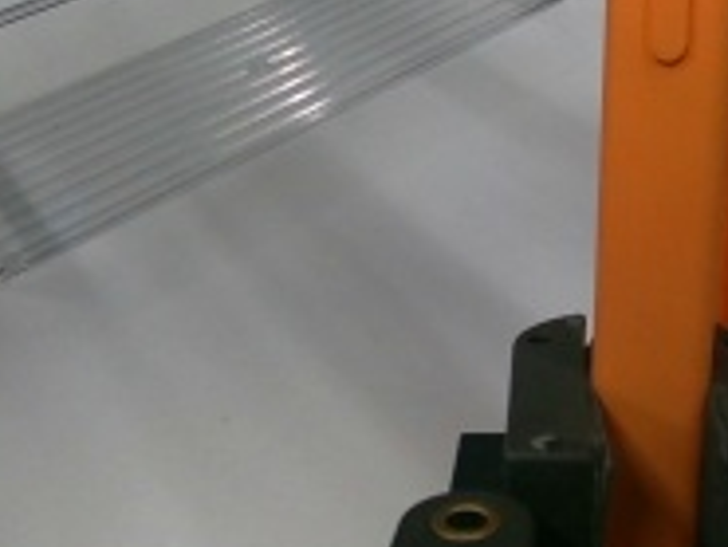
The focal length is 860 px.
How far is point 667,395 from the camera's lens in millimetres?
80

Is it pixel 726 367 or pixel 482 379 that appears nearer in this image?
pixel 726 367

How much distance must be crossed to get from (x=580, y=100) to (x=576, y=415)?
233mm

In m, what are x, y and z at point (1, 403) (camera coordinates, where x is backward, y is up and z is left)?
(-0.252, -0.036, 0.095)

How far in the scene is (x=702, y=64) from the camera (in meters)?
0.072

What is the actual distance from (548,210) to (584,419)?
18.6cm

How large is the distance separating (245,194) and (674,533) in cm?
23.0

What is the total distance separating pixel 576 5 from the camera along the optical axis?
1.115ft

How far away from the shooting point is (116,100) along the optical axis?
1.165 feet

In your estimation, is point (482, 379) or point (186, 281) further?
point (186, 281)

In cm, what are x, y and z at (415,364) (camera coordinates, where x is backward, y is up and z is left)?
(-22.7, -2.4, -1.4)

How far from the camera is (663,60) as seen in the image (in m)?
0.073

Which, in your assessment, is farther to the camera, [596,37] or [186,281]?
[596,37]

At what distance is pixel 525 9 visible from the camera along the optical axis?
345 mm

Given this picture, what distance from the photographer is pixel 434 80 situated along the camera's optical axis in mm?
321

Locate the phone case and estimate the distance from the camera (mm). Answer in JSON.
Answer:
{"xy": [678, 147], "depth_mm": 74}

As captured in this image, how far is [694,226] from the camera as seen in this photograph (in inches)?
2.95

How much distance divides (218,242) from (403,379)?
0.087 m
